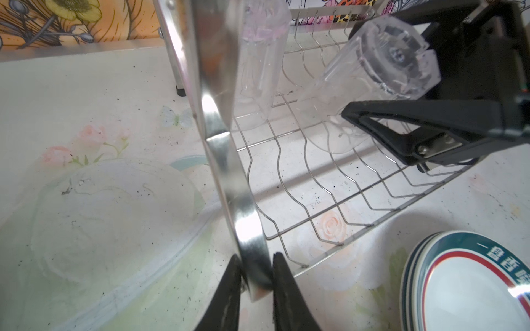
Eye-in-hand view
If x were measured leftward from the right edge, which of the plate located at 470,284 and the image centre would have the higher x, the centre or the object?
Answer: the centre
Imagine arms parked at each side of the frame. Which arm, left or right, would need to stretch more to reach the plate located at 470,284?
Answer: left
